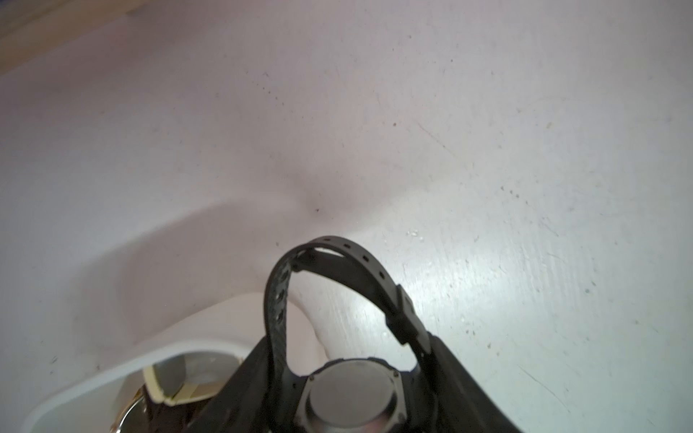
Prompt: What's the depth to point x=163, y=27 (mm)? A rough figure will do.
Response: 139

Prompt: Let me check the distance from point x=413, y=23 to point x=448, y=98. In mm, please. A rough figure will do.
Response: 44

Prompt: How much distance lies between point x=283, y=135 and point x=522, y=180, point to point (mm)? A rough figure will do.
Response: 152

